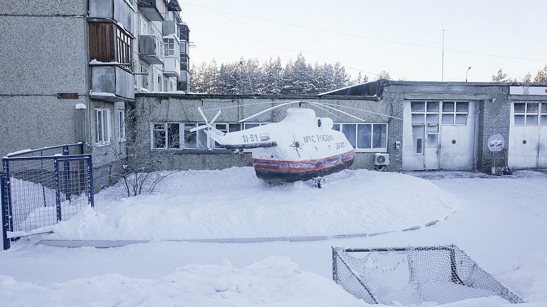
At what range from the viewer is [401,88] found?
1733 cm

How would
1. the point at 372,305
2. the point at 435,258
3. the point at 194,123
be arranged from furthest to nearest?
the point at 194,123 → the point at 435,258 → the point at 372,305

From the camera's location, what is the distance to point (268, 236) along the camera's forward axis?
313 inches

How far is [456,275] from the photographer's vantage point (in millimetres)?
5672

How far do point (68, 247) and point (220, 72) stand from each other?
2151 inches

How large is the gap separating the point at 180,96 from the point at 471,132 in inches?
520

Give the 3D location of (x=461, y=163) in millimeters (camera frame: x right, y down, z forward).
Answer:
(8747, 470, 18250)

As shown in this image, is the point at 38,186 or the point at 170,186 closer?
the point at 38,186

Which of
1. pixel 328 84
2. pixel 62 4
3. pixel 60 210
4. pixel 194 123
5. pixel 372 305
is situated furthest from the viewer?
pixel 328 84

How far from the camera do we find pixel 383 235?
8.40m

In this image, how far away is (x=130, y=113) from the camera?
1514cm

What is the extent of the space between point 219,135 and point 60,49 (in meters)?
5.61

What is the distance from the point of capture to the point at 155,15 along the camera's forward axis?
21109 millimetres

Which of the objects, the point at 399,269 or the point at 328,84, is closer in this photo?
the point at 399,269

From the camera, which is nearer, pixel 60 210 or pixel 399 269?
pixel 399 269

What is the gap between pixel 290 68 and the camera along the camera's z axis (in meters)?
59.0

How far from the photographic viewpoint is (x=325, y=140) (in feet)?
42.4

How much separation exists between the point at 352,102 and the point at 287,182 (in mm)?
6399

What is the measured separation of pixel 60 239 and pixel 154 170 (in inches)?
318

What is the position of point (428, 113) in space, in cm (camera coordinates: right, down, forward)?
(707, -181, 1798)

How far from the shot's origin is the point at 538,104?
18703mm

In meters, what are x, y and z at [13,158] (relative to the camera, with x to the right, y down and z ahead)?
(-4.82, 0.10, 7.30)

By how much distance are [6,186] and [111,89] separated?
523 centimetres
